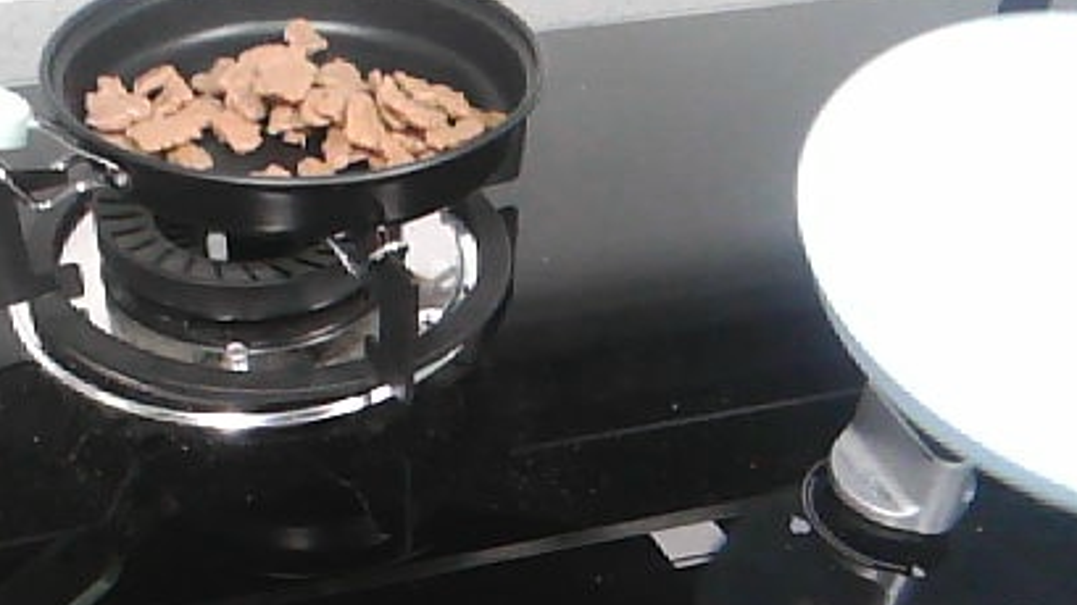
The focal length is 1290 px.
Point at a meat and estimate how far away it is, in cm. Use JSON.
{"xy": [375, 117], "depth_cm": 42.5}
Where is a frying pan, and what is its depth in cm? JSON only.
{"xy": [427, 24], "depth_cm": 47.9}
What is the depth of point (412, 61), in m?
0.481
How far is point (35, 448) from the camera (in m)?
0.416
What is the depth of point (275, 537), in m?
0.388
